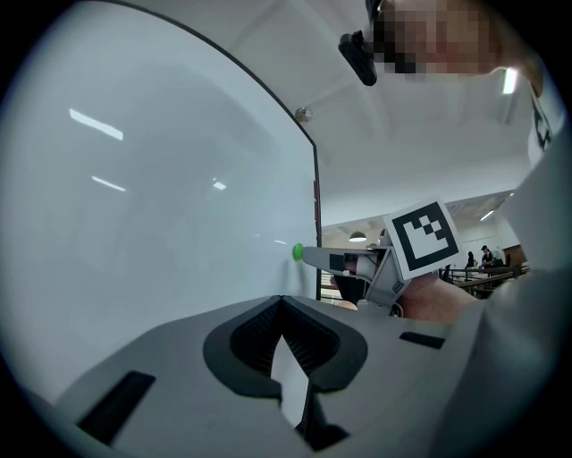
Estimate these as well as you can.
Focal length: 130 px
The distance from the camera to the magnet at pixel (298,252) comes out to 23.7 cm.
The z-distance from the camera to the spot at pixel (338,144) is 228.6 cm.
As far as I can tell, the spot at pixel (403,279) is 9.3 cm from the camera.
The distance between the lens and the spot at pixel (172,314) is 8.5 cm.
